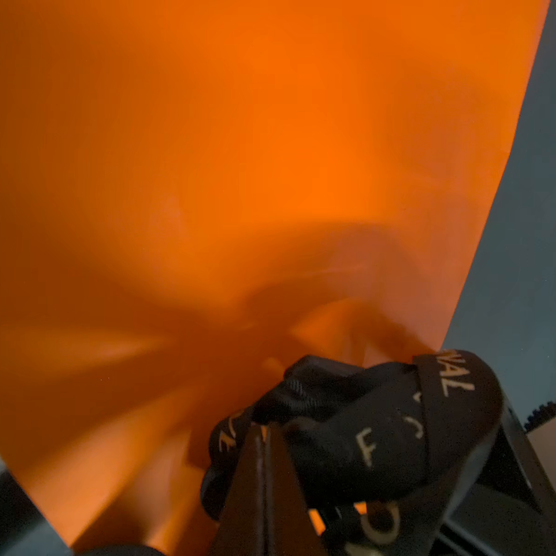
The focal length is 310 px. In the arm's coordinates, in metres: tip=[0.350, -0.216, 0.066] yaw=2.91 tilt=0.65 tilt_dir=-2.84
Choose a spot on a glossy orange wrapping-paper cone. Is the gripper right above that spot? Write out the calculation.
Glossy orange wrapping-paper cone: pixel (303, 157)
Spot straight below the gripper: (192, 376)
Error right in the image: about 0.029 m
Error up in the image: about 0.085 m
Image right, in the arm's axes = (cos(yaw), sin(yaw)) = (cos(2.91), sin(2.91)) = (-0.973, 0.230)
Image up, in the arm's axes = (-sin(yaw), cos(yaw)) = (-0.230, -0.973)
Move = error right * image right + error up * image up = 0.029 * (-0.973, 0.230) + 0.085 * (-0.230, -0.973) = (-0.048, -0.076) m
Goal = tip + move = (0.350, -0.216) + (-0.048, -0.076) = (0.302, -0.292) m
Length of the move = sqrt((-0.048)^2 + (-0.076)^2) = 0.090 m
Lined up (within 0.02 m)? 0.090 >= 0.02, so no
